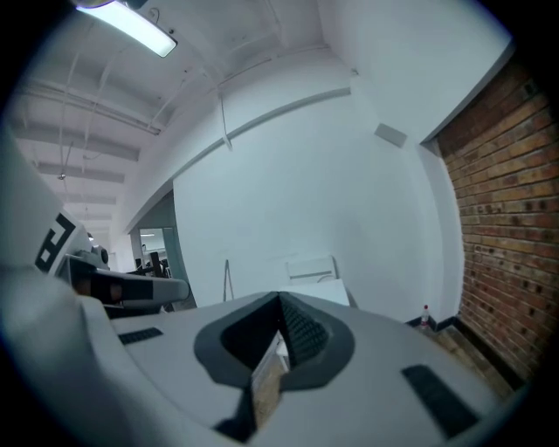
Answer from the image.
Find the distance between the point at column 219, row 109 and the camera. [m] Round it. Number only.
1.13
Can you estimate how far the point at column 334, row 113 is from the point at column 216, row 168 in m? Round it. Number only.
1.17
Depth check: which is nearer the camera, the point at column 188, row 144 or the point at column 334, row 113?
point at column 334, row 113
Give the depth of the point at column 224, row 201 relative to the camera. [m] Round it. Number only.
1.13
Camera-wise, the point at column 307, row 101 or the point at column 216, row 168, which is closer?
point at column 307, row 101
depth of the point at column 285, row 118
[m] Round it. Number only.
0.95
